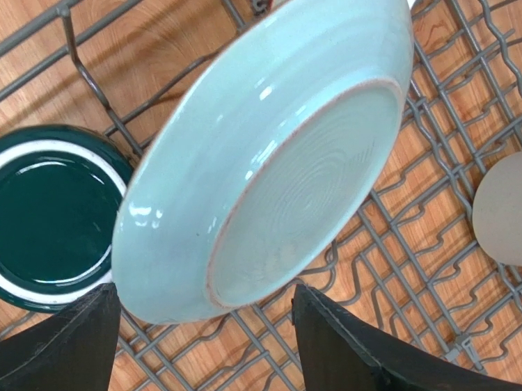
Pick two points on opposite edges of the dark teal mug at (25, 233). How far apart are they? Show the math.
Actual span ~ 7.7 cm
Edge pixels: (10, 304), (49, 124)
Span in the image = sqrt((49 - 10)**2 + (304 - 124)**2) = 184 px
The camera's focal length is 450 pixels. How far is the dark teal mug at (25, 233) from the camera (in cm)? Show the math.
Depth = focal length * actual span / span in the image = 450 * 7.7 / 184 = 18.8 cm
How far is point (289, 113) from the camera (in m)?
0.159
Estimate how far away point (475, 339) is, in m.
0.371
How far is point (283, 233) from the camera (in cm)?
22.1
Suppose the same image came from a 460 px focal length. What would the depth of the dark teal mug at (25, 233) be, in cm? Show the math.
Depth = focal length * actual span / span in the image = 460 * 7.7 / 184 = 19.2 cm
